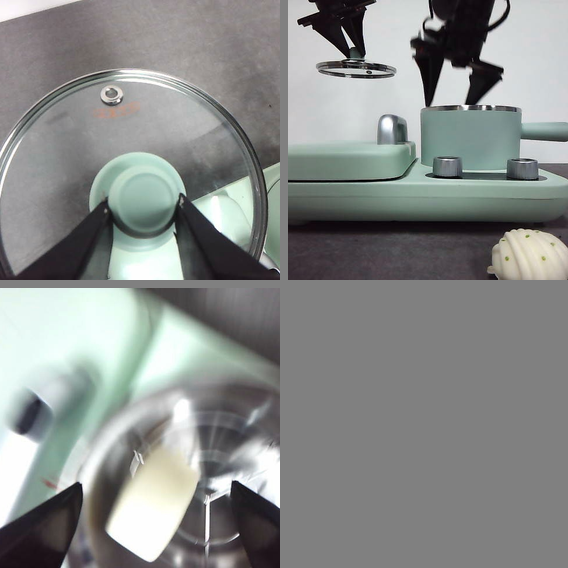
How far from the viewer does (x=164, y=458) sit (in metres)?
0.142

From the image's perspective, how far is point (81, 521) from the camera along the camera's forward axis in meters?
0.151

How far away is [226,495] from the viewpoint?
18.7cm

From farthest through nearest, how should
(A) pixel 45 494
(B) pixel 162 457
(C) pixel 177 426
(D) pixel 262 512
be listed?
(A) pixel 45 494 → (C) pixel 177 426 → (B) pixel 162 457 → (D) pixel 262 512

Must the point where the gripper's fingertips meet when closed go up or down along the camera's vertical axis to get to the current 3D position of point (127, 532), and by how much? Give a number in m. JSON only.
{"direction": "down", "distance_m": 0.029}

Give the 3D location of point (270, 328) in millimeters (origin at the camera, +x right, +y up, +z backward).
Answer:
(109, 83, -213)

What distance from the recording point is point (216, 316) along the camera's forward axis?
0.218 m

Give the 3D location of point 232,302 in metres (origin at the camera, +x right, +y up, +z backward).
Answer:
(0.077, 0.104, -0.216)

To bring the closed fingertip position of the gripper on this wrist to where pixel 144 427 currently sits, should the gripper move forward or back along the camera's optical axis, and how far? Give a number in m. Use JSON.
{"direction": "forward", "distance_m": 0.028}

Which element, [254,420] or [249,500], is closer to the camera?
[249,500]

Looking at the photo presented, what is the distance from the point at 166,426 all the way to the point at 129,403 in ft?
0.089

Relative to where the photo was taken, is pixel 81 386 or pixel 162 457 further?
pixel 81 386

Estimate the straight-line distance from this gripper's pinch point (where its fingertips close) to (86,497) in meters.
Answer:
0.043

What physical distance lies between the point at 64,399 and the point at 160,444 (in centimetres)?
6.3

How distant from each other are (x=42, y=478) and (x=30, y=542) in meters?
0.110

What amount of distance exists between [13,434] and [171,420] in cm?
8.9

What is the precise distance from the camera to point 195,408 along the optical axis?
0.527ft

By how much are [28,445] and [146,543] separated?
85 mm

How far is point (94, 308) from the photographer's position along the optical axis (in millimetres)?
169

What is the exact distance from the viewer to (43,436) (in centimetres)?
14.8

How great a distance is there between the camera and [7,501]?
17.8cm

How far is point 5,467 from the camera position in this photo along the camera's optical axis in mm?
156

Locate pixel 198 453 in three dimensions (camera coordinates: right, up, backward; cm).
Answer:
(4.0, -1.7, -17.8)

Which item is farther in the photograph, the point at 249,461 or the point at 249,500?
the point at 249,461

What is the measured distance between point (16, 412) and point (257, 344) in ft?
0.620

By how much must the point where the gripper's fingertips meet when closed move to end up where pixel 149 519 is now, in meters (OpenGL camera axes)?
(-0.003, -0.020, -0.018)

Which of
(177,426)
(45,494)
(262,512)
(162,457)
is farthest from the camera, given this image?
(45,494)
